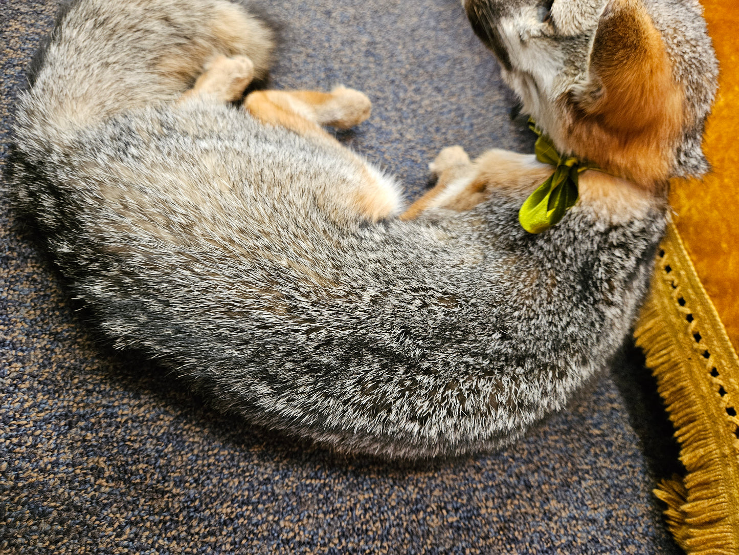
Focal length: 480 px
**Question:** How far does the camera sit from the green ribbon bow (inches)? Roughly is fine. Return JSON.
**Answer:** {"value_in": 12}

